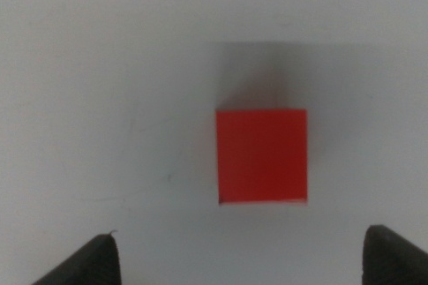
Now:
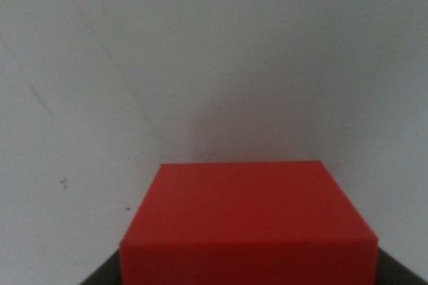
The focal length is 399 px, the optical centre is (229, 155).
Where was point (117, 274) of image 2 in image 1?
on the gripper
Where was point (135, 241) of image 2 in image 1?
on the gripper
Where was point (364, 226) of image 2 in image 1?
on the gripper
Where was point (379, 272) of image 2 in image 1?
on the gripper
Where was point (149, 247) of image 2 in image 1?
on the gripper
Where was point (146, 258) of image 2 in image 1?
on the gripper
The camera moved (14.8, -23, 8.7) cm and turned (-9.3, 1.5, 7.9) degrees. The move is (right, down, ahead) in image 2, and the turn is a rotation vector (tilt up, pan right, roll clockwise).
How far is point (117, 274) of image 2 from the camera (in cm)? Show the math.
In image 1: it moves with the camera, so can't triangulate
Estimated depth ≈ 9.0 cm
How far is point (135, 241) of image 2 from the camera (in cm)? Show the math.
In image 1: it moves with the camera, so can't triangulate
Estimated depth ≈ 8.2 cm
